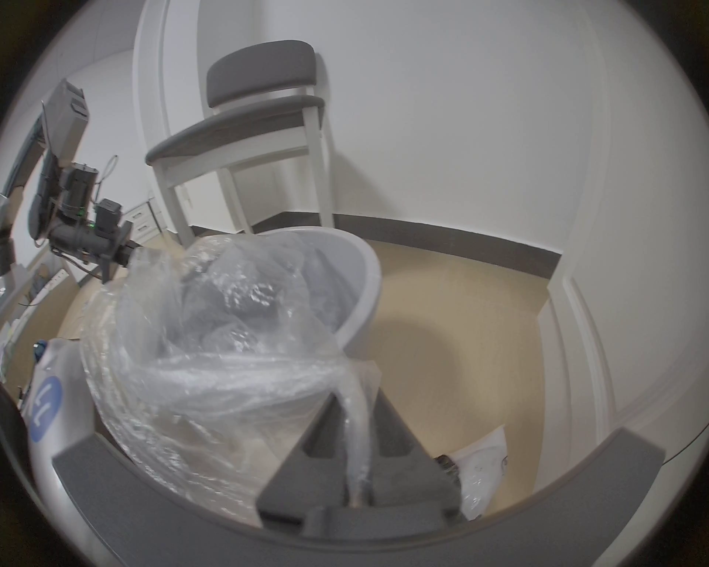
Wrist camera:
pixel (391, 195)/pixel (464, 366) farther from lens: Pixel (391, 195)
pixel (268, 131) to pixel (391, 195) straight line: 44.1 cm
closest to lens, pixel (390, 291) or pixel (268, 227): Pixel (390, 291)
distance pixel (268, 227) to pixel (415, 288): 75.8 cm
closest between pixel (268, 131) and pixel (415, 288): Pixel (268, 131)
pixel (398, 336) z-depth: 38.1 cm
